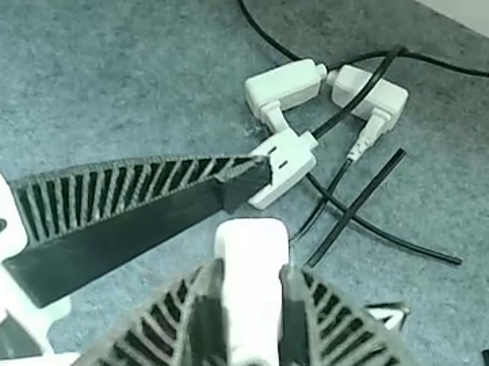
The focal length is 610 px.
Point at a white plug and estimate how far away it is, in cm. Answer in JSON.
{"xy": [249, 244], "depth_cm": 12.0}
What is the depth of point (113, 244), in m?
0.17
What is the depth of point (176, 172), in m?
0.20
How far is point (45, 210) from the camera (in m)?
0.16
